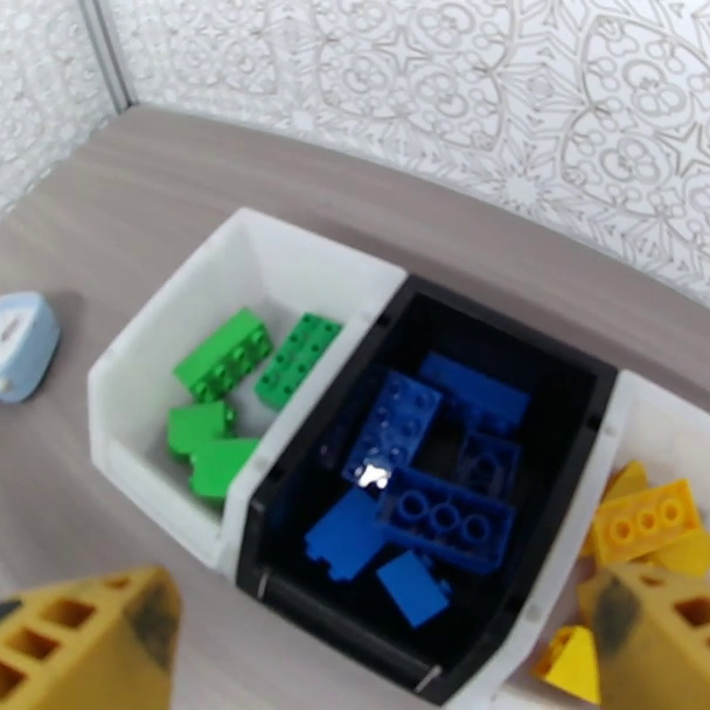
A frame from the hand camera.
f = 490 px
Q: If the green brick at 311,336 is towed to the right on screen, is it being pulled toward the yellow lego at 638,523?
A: yes
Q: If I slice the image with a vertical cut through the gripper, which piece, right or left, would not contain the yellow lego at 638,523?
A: left
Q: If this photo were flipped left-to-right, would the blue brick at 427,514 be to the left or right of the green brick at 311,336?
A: left
